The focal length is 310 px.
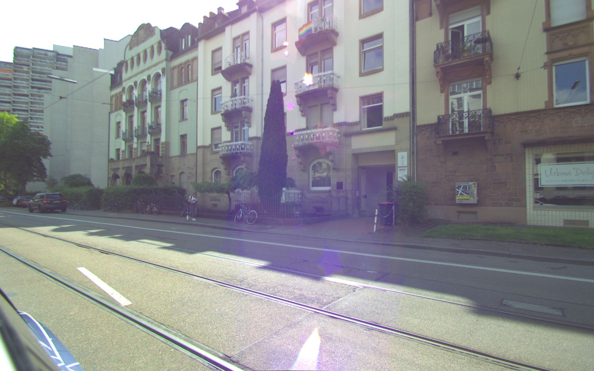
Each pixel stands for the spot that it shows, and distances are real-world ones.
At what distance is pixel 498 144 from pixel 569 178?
116 inches

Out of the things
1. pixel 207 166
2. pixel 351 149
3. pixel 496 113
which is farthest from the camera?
pixel 207 166

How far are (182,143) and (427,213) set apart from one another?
24451 mm

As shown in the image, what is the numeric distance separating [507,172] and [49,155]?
203 feet

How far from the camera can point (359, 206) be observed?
64.6 ft

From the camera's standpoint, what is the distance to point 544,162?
655 inches

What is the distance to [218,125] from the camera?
27551mm

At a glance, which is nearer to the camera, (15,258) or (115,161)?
(15,258)

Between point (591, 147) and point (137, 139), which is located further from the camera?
point (137, 139)

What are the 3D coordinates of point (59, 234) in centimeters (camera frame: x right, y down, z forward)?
(-913, 189, 1208)

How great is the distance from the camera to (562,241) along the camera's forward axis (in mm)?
8911

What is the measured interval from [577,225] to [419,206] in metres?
6.09

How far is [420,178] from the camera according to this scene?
1667 centimetres

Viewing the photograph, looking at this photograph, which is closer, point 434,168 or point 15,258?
point 15,258

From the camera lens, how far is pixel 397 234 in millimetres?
11856

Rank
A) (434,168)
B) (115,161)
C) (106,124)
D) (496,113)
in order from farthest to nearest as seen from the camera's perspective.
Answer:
(106,124) → (115,161) → (434,168) → (496,113)

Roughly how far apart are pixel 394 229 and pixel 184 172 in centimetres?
2317

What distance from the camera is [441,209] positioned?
15.9 meters

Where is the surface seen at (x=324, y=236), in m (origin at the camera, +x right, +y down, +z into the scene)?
(1.25, 1.94, 11.84)

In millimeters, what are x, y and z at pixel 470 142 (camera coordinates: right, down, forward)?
(8798, -1996, 15275)

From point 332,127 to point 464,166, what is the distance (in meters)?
7.94

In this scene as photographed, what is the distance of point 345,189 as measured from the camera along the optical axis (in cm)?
1912

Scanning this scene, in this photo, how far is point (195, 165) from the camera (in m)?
29.4
